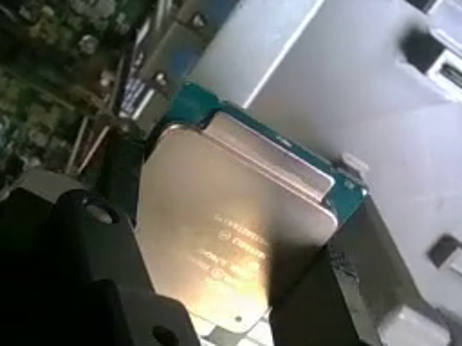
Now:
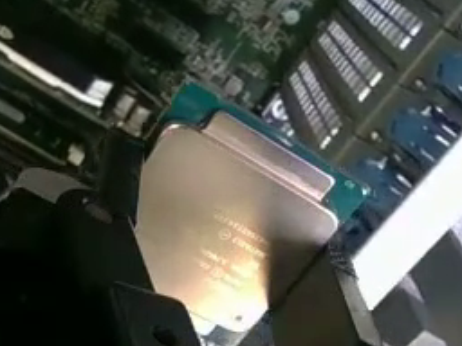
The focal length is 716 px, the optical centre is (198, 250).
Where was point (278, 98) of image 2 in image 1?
[149, 15]
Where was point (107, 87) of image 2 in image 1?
out of view
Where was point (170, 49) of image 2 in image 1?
out of view
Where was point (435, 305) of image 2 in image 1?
hidden
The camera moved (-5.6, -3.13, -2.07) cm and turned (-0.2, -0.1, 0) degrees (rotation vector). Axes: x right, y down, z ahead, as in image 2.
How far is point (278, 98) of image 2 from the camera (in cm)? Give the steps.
Same point in image 1: (149, 15)
Lens distortion: small
Without the rotation = (149, 15) rotated by (0.2, 0.1, 0) degrees = (150, 12)
Parallax in x = 150 - 278 = -128 px
Pixels from centre = 150 - 198 = -48 px
Depth = (focal length * move right - pixels from centre * move ahead) / parallax = (716 * (-5.6) - (-48) * (-2.07)) / (-128) = (-4009.6 - 99.36) / (-128) = -4108.96 / (-128) = 32.1 cm
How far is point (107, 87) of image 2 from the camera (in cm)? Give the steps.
Same point in image 1: out of view, so can't triangulate
Estimated depth ≈ 26.2 cm
